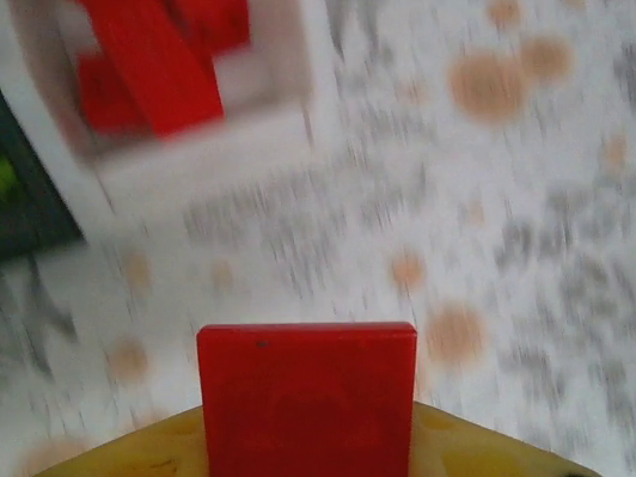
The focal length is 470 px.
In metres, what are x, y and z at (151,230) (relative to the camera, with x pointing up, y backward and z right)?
(0.004, -0.226, -0.082)

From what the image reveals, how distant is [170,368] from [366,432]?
0.16 meters

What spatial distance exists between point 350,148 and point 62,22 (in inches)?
6.77

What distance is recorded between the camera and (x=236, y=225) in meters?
0.23

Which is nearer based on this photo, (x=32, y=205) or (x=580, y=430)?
(x=32, y=205)

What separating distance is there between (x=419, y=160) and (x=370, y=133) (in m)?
0.03

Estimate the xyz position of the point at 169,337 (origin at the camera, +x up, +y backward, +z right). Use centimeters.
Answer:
(-4.6, -21.2, -6.9)

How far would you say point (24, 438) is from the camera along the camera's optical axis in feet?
0.64

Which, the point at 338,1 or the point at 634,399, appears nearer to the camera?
the point at 634,399

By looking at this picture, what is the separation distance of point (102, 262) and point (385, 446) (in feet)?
0.63

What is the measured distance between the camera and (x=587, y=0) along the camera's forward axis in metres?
0.29

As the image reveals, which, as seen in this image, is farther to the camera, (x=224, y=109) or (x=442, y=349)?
(x=224, y=109)

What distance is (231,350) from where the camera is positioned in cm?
6.6

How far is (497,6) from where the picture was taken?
28.7 cm

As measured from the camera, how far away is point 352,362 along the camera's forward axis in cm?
6.6

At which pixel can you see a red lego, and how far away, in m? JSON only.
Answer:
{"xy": [306, 430], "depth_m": 0.066}

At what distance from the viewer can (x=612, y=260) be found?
0.24 meters

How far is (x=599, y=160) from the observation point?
0.855 feet
